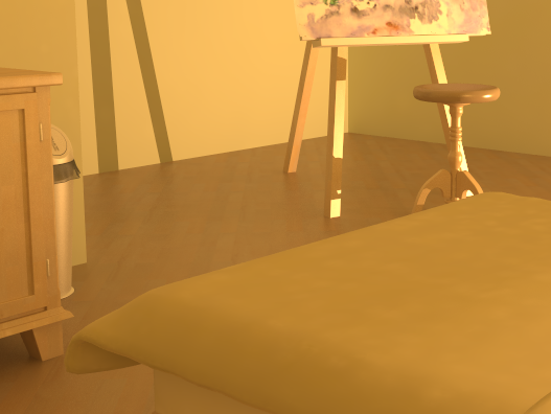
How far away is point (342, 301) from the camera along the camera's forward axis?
147 centimetres

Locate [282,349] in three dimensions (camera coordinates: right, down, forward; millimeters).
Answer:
(11, 199, 1320)

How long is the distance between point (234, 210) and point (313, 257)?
91.2 inches

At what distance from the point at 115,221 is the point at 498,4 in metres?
2.72

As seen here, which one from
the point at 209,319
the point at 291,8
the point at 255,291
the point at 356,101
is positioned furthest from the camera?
the point at 356,101

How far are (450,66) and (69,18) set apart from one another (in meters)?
3.09

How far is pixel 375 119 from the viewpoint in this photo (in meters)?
6.12

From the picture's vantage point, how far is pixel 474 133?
5586 mm

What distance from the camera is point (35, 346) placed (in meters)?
2.41

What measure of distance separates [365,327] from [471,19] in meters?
3.09

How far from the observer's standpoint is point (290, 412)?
126 centimetres

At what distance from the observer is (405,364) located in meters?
1.22

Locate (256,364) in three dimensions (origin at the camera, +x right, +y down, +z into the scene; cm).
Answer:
(-3, 22, 133)

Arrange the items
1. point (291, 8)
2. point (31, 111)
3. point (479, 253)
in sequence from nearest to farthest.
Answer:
1. point (479, 253)
2. point (31, 111)
3. point (291, 8)

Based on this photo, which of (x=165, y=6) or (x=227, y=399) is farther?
(x=165, y=6)

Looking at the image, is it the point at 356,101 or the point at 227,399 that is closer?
the point at 227,399

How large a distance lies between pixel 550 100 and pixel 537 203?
3264mm

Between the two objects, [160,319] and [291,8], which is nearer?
[160,319]

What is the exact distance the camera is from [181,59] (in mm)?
5213

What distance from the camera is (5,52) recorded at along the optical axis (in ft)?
9.69

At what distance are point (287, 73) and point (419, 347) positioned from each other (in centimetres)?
466

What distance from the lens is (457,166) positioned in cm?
370

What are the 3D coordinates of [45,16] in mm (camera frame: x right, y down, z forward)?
(-739, -616, 3027)
